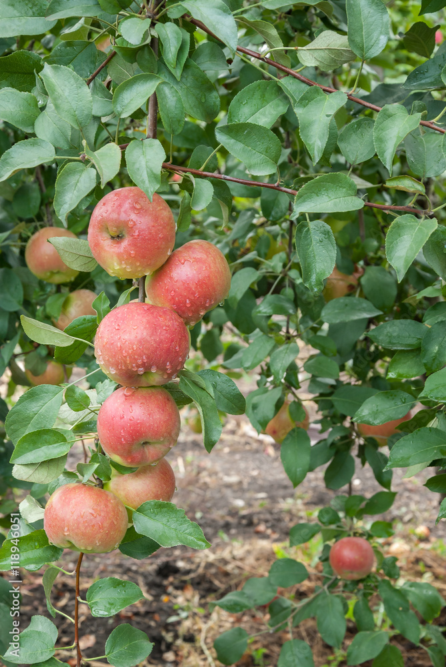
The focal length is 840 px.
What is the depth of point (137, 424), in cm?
65.3
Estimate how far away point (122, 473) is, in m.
0.716
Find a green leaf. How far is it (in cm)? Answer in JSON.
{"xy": [203, 405], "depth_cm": 67.5}
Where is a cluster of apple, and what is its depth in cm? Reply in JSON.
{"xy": [137, 363], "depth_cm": 64.5}
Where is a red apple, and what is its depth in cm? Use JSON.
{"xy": [141, 345], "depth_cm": 63.7}
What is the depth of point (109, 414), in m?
0.665
